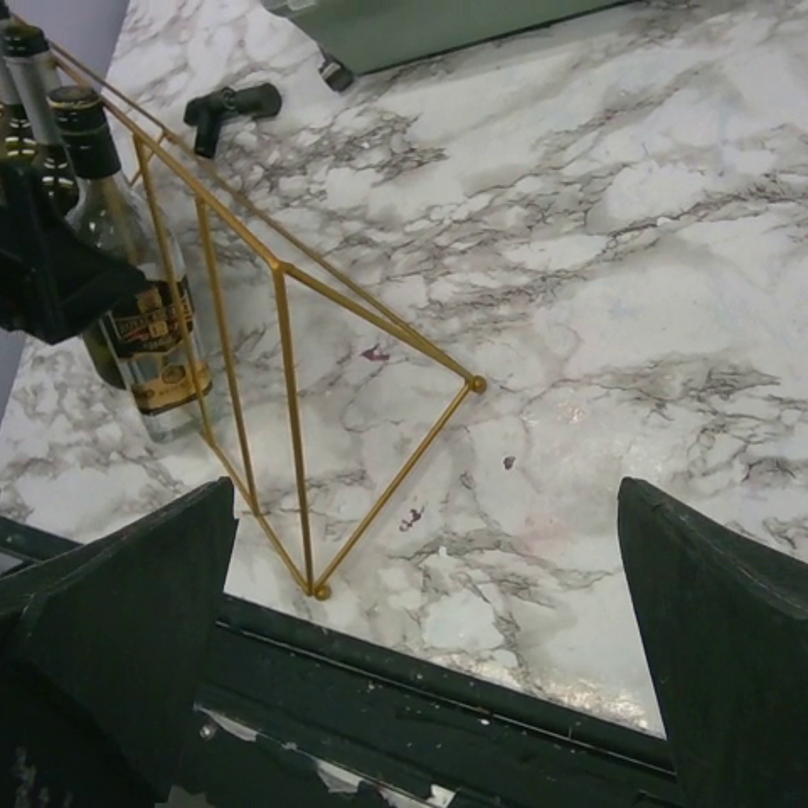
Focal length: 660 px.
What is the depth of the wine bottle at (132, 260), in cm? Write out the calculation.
Physical span ≈ 27.2 cm
Endpoints: (75, 86), (188, 430)
Span in pixels = sqrt((188 - 75)^2 + (430 - 86)^2) = 362 px
Distance from the camera = focal length * physical span / span in pixels = 660 * 27.2 / 362 = 49.6 cm
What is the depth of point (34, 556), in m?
0.677
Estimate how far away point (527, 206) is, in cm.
48.2
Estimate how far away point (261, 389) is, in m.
0.569
